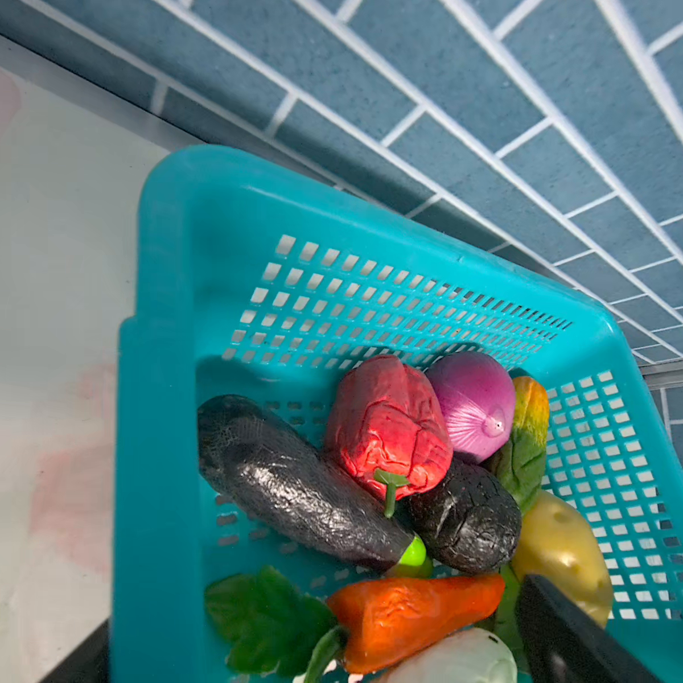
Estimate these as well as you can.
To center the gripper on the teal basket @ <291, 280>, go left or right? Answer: Left
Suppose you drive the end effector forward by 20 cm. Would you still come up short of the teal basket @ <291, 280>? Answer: No
